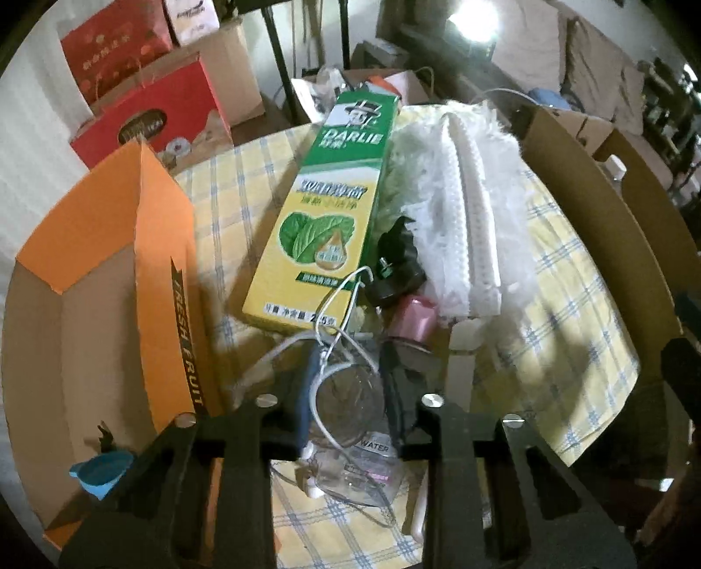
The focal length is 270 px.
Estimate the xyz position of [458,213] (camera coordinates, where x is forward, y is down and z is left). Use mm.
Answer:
(160, -43, -70)

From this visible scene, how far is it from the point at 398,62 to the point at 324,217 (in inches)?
31.08

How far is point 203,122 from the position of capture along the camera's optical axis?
42.6cm

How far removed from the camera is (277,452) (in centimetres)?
6.3

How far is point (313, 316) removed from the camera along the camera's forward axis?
135mm

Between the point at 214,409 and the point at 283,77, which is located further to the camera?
the point at 283,77

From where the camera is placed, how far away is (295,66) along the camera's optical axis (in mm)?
756

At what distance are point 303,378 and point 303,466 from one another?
0.316 ft

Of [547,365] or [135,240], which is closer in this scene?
[135,240]

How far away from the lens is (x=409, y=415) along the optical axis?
75 millimetres

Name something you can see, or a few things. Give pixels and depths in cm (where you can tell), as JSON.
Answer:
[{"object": "clear plastic bottle", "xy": [351, 420]}, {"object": "white fluffy duster", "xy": [460, 206], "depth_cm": 16.0}, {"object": "blue funnel", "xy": [103, 475]}, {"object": "worktop", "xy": [565, 350], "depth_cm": 15.9}, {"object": "pink cap", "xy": [412, 317], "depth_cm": 14.8}, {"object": "orange cardboard box", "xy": [162, 245], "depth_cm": 12.7}]

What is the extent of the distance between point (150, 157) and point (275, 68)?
87.2 cm

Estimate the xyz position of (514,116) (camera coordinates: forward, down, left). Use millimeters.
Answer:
(353, -299, -301)

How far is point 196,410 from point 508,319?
183 mm

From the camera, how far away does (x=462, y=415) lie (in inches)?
2.72

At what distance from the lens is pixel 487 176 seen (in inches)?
6.06

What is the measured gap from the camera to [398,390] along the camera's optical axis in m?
0.085

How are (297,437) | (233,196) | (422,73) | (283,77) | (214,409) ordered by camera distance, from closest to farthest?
(297,437) → (214,409) → (233,196) → (422,73) → (283,77)
